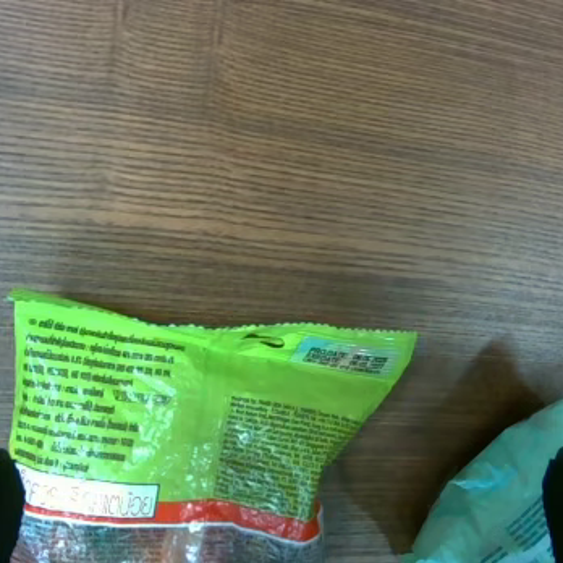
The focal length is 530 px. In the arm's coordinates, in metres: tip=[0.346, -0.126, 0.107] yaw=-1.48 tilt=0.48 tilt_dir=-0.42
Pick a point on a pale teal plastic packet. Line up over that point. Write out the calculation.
Pale teal plastic packet: pixel (484, 541)
Going straight down, the gripper lands at: (218, 378)
Offset right in the image ≈ 0.108 m
Offset up in the image ≈ -0.072 m
Image right, in the arm's axes = (cos(yaw), sin(yaw)) = (cos(-1.48), sin(-1.48)) = (0.091, -0.996)
Image up, in the arm's axes = (-sin(yaw), cos(yaw)) = (0.996, 0.091)
Move = offset right × image right + offset up × image up = 0.108 × (0.091, -0.996) + (-0.072) × (0.996, 0.091) = (-0.062, -0.114) m
New position = tip + move = (0.346, -0.126) + (-0.062, -0.114) = (0.284, -0.240) m
Length of the move = √((-0.062)² + (-0.114)²) = 0.130 m
Lined up already (within 0.02 m)? 0.130 ≥ 0.02, so no
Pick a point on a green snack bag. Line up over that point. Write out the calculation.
Green snack bag: pixel (185, 423)
Going straight down, the gripper lands at: (218, 378)
Offset right in the image ≈ -0.012 m
Offset up in the image ≈ -0.015 m
Image right, in the arm's axes = (cos(yaw), sin(yaw)) = (cos(-1.48), sin(-1.48)) = (0.091, -0.996)
Image up, in the arm's axes = (-sin(yaw), cos(yaw)) = (0.996, 0.091)
Move = offset right × image right + offset up × image up = -0.012 × (0.091, -0.996) + (-0.015) × (0.996, 0.091) = (-0.016, 0.011) m
New position = tip + move = (0.346, -0.126) + (-0.016, 0.011) = (0.330, -0.115) m
Length of the move = √((-0.016)² + 0.011²) = 0.019 m
Lined up already (within 0.02 m)? 0.019 < 0.02, so yes
